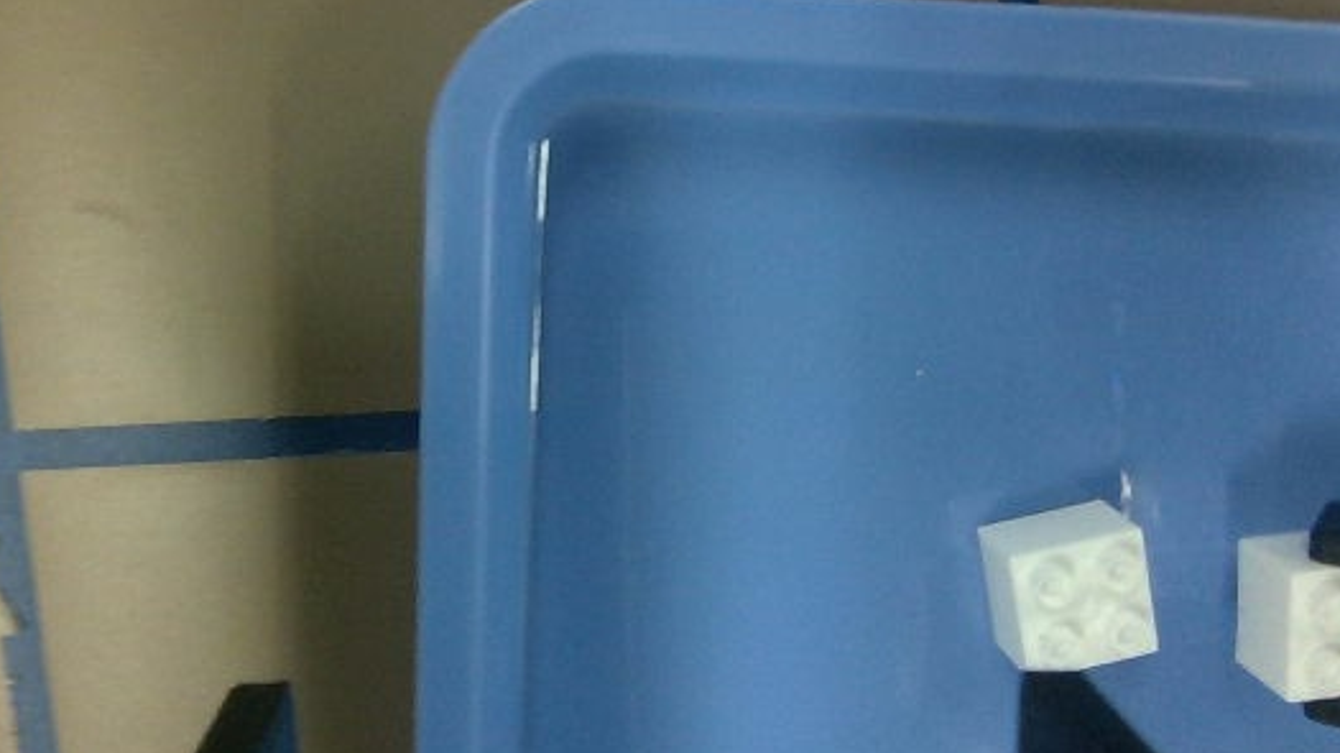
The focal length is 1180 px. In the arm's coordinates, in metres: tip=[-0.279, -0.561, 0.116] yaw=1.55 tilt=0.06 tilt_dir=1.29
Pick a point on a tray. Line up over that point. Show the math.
Tray: at (818, 287)
Where the gripper would land: (579, 455)
Gap right in the image ≈ 0.056 m
Gap up in the image ≈ 0.038 m
Image right, in the arm's axes = (cos(yaw), sin(yaw)) = (cos(1.55), sin(1.55)) = (0.021, 1.000)
Image up, in the arm's axes = (-sin(yaw), cos(yaw)) = (-1.000, 0.021)
Move = gap right × image right + gap up × image up = 0.056 × (0.021, 1.000) + 0.038 × (-1.000, 0.021) = (-0.037, 0.057) m
New position = tip + move = (-0.279, -0.561) + (-0.037, 0.057) = (-0.316, -0.504) m
Length of the move = √((-0.037)² + 0.057²) = 0.068 m
Lined up before the move (within 0.02 m)? 0.068 ≥ 0.02, so no
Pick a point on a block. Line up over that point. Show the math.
Block: at (1068, 570)
Where the gripper would land: (579, 455)
Gap right in the image ≈ 0.112 m
Gap up in the image ≈ -0.028 m
Image right, in the arm's axes = (cos(yaw), sin(yaw)) = (cos(1.55), sin(1.55)) = (0.021, 1.000)
Image up, in the arm's axes = (-sin(yaw), cos(yaw)) = (-1.000, 0.021)
Move = gap right × image right + gap up × image up = 0.112 × (0.021, 1.000) + (-0.028) × (-1.000, 0.021) = (0.030, 0.111) m
New position = tip + move = (-0.279, -0.561) + (0.030, 0.111) = (-0.249, -0.450) m
Length of the move = √(0.030² + 0.111²) = 0.115 m
Lined up before the move (within 0.02 m)? 0.115 ≥ 0.02, so no
